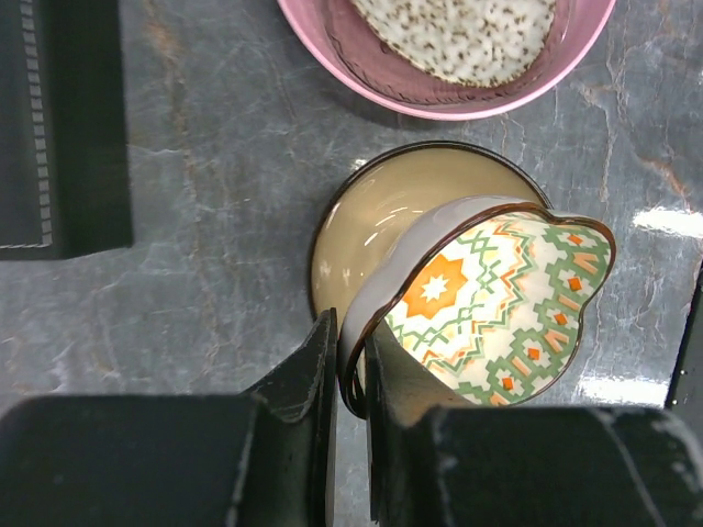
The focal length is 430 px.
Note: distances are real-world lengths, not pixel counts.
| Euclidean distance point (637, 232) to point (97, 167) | 0.325 m. |
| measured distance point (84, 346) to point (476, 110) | 0.265 m. |
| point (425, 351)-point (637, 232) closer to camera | Point (425, 351). |
